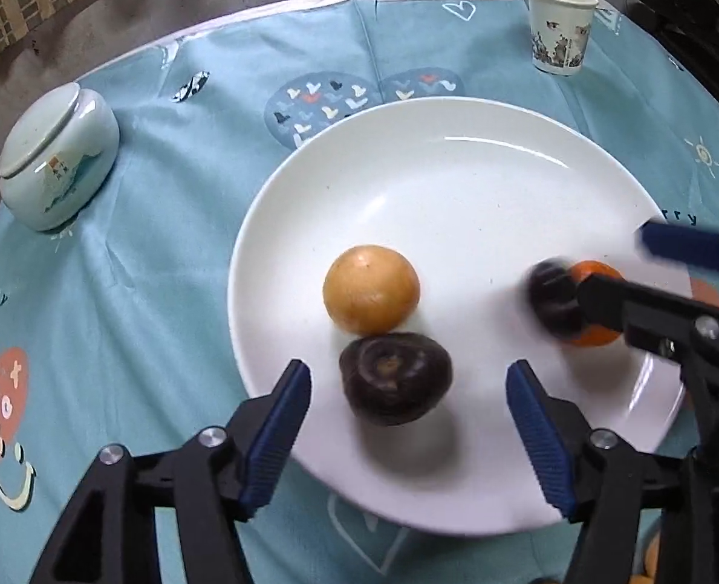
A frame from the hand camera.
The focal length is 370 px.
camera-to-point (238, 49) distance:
13 in
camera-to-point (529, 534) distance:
5 in
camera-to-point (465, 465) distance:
6 in
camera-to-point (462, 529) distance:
5 in
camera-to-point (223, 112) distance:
11 in
